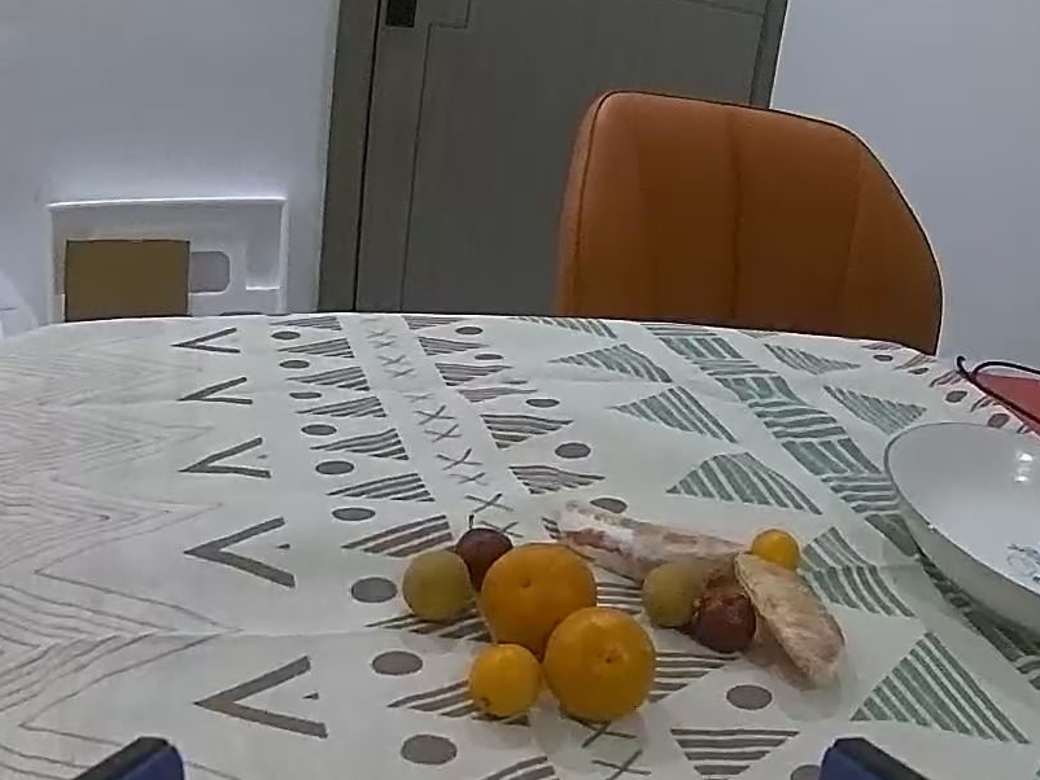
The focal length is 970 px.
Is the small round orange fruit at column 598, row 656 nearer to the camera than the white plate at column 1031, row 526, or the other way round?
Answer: The small round orange fruit
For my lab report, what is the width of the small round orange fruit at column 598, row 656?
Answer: 0.037 meters
